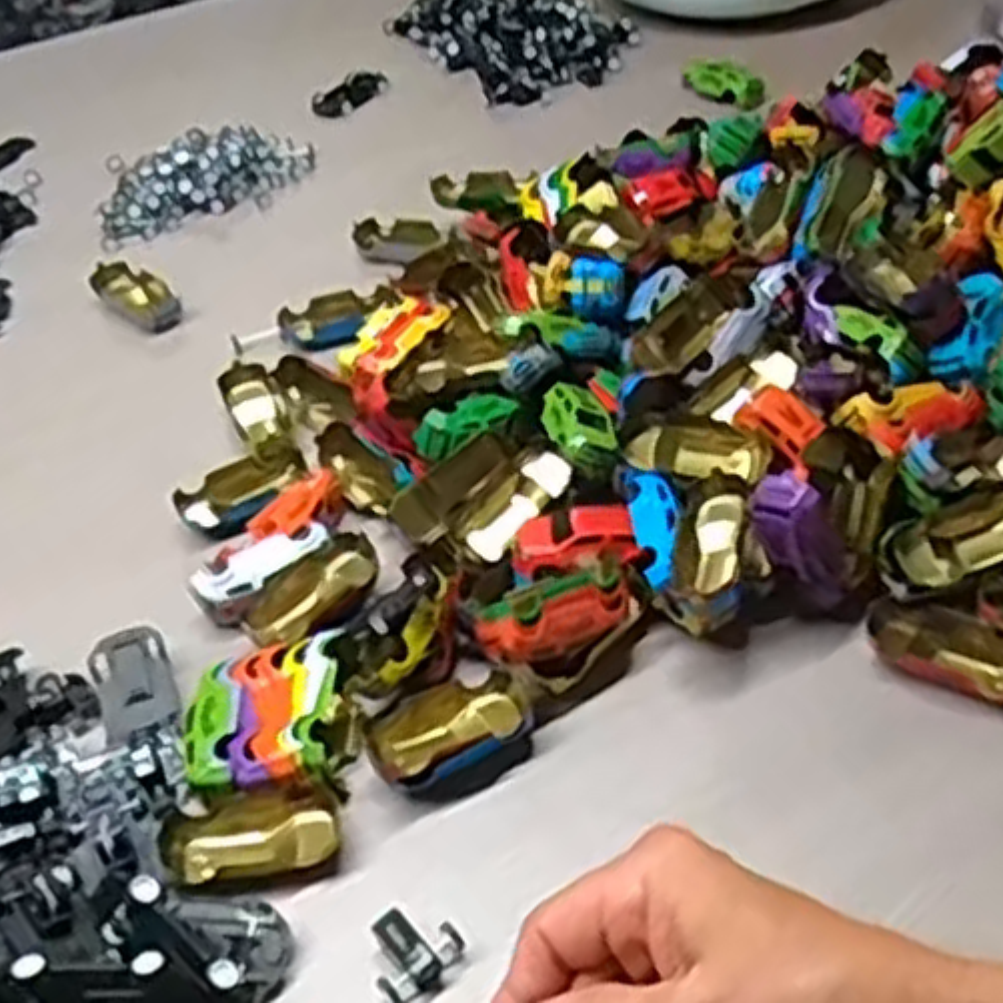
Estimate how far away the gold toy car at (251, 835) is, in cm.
46.2
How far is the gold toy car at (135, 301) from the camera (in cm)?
74.5
